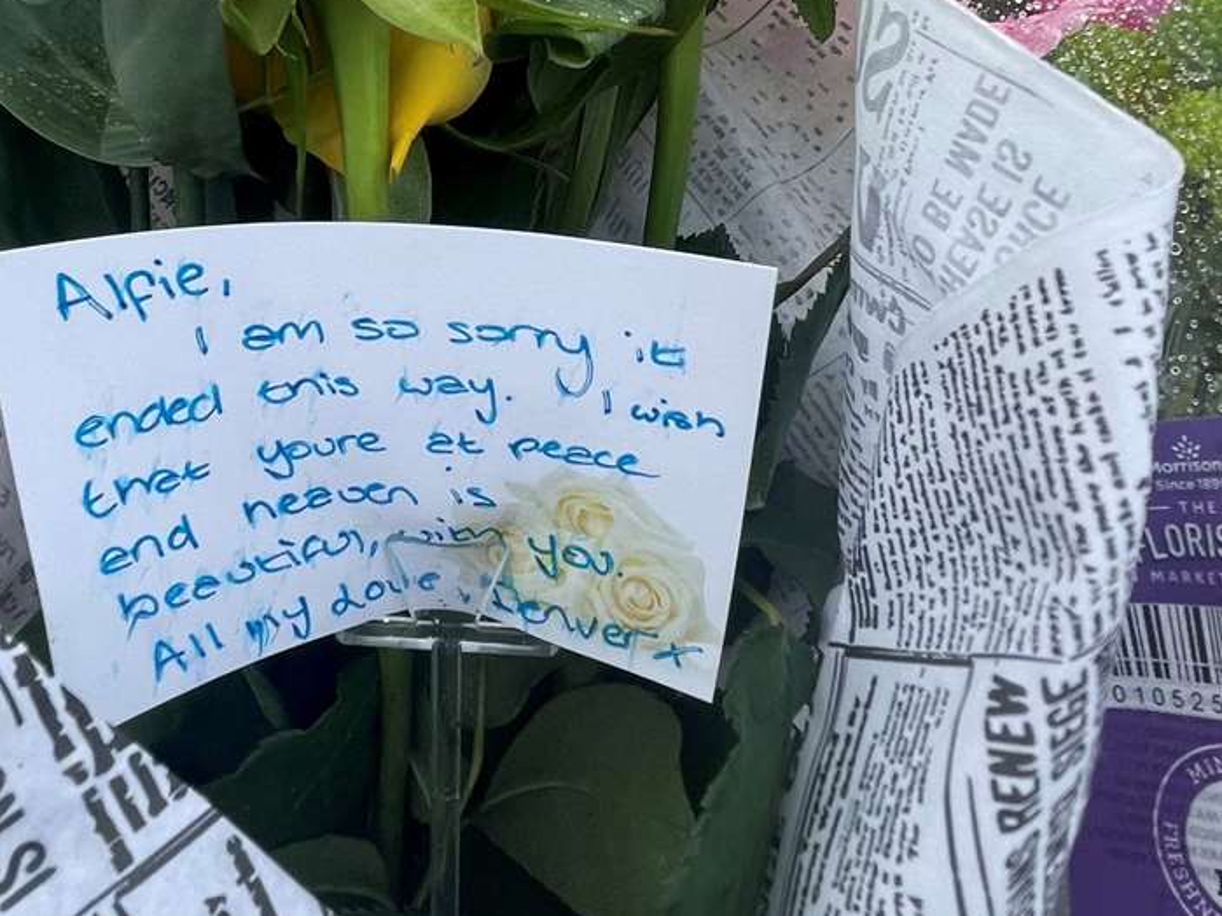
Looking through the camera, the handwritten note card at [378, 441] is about 34.2 cm away.
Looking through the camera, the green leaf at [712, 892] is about 32.5 cm away.
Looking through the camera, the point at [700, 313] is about 32.1 cm away.
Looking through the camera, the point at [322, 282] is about 32.3 cm away.
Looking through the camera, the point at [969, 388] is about 31.6 cm away.
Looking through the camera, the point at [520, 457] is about 34.0 cm away.
